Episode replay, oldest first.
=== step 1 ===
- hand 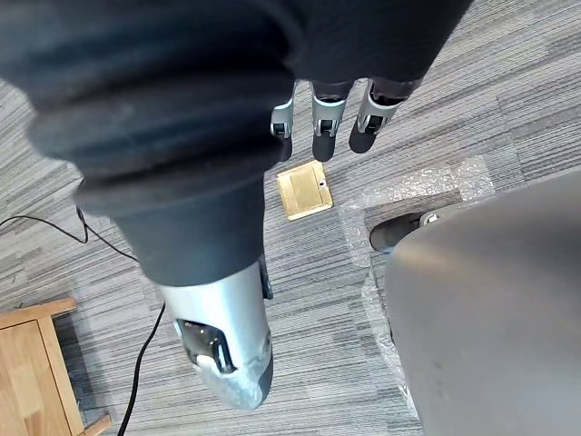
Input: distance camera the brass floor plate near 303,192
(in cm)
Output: 61.2
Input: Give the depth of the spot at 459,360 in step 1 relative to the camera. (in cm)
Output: 10.1
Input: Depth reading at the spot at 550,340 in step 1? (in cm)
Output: 7.6
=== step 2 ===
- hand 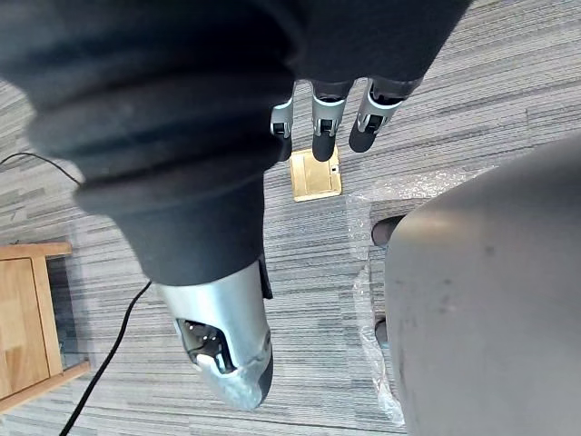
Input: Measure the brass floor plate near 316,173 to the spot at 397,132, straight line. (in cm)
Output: 18.5
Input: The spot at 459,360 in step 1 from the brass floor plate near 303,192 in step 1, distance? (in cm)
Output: 52.7
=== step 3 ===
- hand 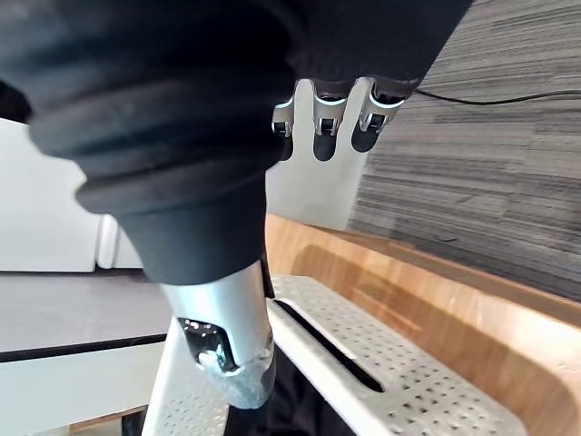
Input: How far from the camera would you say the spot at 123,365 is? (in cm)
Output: 31.2
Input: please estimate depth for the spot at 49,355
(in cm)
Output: 26.5
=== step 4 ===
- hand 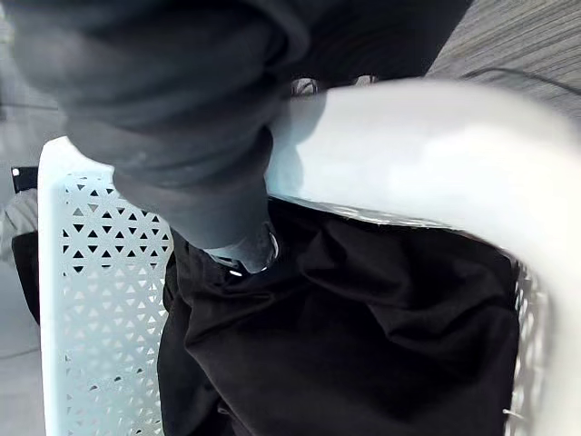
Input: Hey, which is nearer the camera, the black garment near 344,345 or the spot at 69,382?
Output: black garment near 344,345
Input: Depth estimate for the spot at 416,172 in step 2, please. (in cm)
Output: 55.7
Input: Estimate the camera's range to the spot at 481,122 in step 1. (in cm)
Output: 52.5
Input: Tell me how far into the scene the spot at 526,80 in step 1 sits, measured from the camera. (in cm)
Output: 50.3
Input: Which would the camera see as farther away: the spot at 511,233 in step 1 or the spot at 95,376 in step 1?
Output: spot at 95,376 in step 1
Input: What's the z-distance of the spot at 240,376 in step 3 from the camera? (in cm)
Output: 6.1
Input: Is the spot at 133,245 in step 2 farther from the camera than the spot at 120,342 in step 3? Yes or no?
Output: no
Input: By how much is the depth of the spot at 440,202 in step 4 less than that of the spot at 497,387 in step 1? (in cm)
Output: 2.4
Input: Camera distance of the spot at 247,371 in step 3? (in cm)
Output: 6.2
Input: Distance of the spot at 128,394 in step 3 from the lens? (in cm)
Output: 32.2
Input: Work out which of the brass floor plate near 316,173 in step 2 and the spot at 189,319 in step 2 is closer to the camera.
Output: spot at 189,319 in step 2
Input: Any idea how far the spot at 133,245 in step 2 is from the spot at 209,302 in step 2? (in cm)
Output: 2.5
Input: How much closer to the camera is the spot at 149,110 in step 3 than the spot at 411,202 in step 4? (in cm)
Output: 3.0
